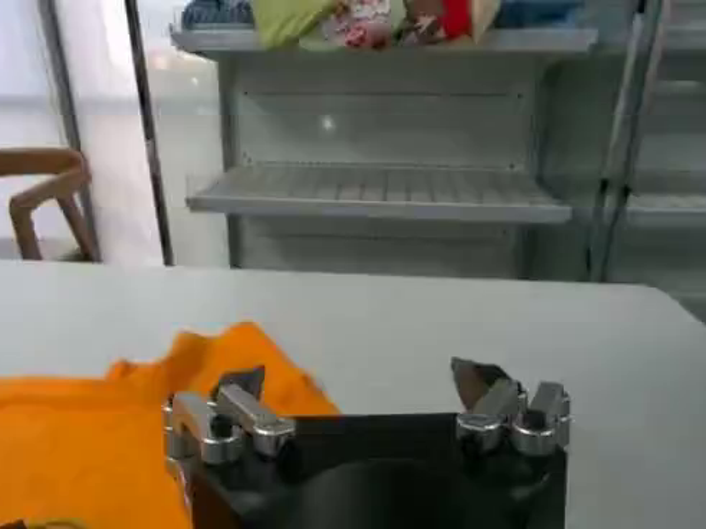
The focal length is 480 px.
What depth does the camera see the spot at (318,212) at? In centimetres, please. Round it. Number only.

112

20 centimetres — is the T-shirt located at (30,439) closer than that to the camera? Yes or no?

No

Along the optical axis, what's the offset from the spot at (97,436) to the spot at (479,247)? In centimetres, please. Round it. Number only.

114

